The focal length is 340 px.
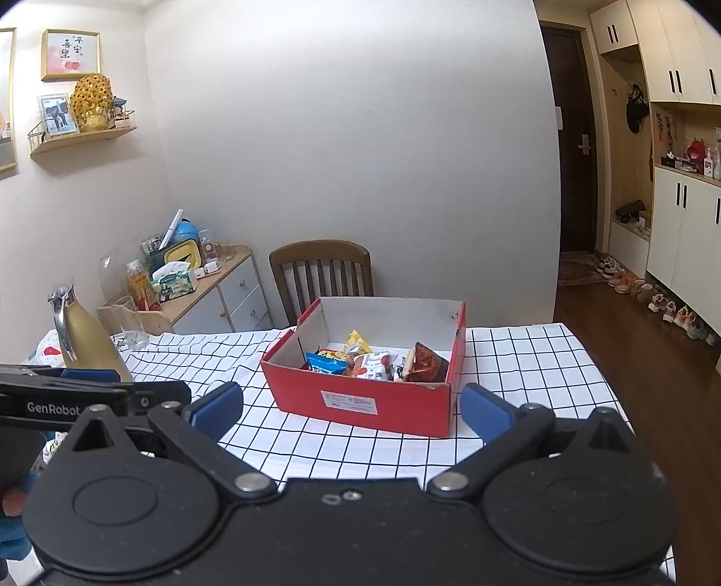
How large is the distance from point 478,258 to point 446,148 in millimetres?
449

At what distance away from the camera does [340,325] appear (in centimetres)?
66.8

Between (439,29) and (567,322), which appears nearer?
(439,29)

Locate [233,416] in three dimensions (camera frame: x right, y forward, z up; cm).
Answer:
(-4.4, 11.3, -4.0)

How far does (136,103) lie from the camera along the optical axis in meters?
1.016

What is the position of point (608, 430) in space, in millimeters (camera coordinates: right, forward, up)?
(70, 68, -34)

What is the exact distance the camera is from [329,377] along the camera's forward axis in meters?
0.439

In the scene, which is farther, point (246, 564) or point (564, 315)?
point (564, 315)

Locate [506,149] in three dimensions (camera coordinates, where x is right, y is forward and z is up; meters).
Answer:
(0.562, 1.042, 0.577)

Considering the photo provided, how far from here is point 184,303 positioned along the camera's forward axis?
99.3 cm

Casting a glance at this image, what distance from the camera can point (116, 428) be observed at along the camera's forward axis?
2.59 inches

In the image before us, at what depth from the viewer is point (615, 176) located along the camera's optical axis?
2.068 metres

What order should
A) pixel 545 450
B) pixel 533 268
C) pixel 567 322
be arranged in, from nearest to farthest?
pixel 545 450 < pixel 533 268 < pixel 567 322

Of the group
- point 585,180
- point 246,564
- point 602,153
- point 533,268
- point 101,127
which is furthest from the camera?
point 585,180

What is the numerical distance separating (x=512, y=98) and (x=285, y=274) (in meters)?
1.166

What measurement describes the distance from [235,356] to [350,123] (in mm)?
905

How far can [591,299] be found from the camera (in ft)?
6.614

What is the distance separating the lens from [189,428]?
73mm

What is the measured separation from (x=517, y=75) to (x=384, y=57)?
49.4 cm

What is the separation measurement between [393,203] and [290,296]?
597 mm

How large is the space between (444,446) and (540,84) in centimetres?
124.2

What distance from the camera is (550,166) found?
3.386 ft

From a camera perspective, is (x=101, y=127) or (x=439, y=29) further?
(x=439, y=29)
